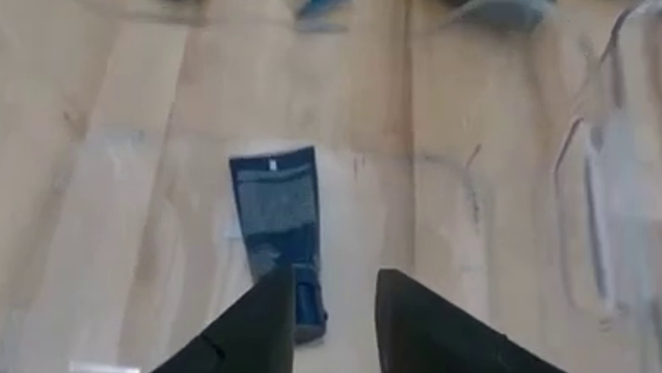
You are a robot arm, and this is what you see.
Q1. What's the depth of pixel (7, 350) in this frame (cm)? Round it. Write numbers in words.
A1. twenty-five centimetres

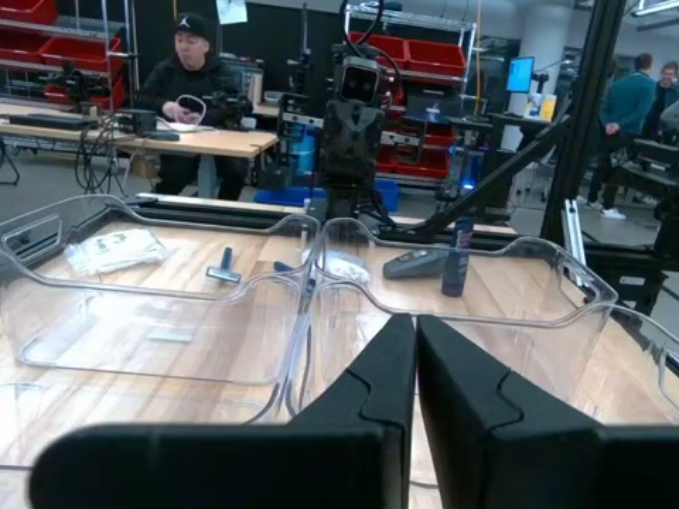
Q2. What's the depth of pixel (553, 358) in this frame (cm)? Round it. Write numbers in words.
A2. thirty-six centimetres

